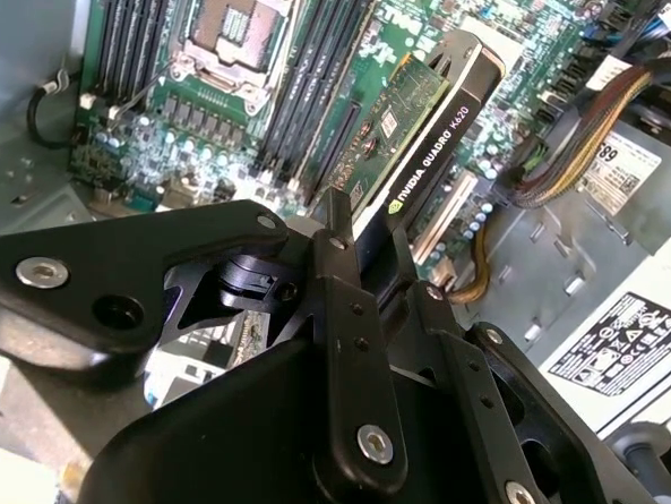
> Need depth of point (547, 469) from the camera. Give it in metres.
0.090 m
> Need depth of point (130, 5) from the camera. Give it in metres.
0.289 m
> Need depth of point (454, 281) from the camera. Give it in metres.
0.366 m
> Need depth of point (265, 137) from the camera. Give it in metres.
0.331 m
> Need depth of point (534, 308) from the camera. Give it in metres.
0.277 m
